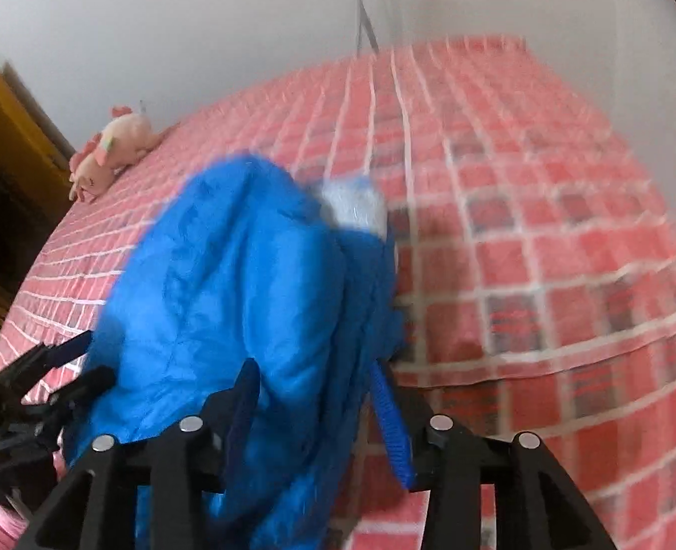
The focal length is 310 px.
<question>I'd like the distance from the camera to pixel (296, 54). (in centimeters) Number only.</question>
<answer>92.5</answer>
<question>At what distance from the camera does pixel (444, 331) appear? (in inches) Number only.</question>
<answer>7.7</answer>
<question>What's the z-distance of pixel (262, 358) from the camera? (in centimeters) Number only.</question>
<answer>11.8</answer>
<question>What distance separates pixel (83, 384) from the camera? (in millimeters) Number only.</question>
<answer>131</answer>
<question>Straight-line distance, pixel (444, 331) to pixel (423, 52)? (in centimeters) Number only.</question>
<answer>64.1</answer>
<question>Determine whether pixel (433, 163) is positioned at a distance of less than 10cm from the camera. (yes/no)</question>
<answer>no</answer>
